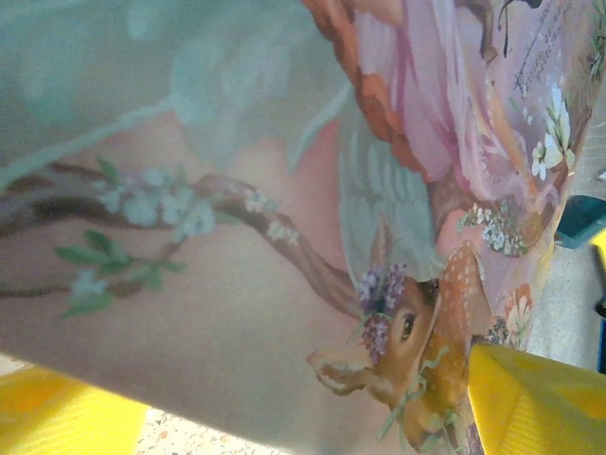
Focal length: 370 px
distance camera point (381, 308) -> Approx. 6.9 cm
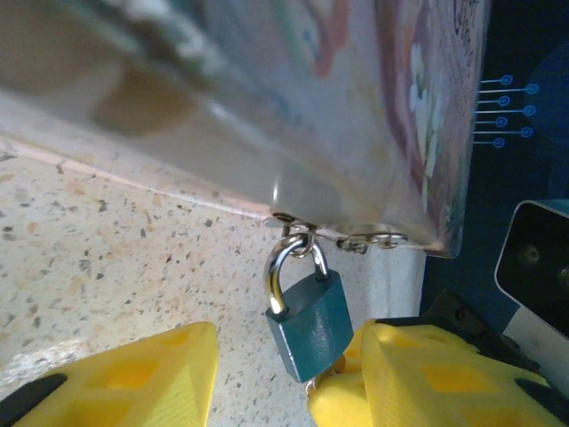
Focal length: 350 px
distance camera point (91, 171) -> Approx. 9.9 cm
